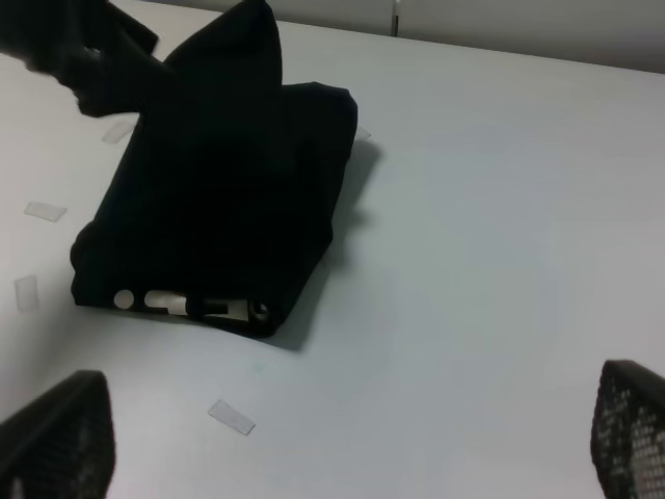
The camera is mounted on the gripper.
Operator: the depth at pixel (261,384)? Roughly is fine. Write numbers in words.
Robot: four hundred fifteen millimetres
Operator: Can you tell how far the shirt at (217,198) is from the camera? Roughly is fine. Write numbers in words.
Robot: four hundred sixty-three millimetres
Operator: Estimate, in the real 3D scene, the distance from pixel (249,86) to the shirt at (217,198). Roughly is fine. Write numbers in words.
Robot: eighty-eight millimetres
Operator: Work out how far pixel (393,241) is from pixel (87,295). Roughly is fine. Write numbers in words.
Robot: two hundred twenty-seven millimetres
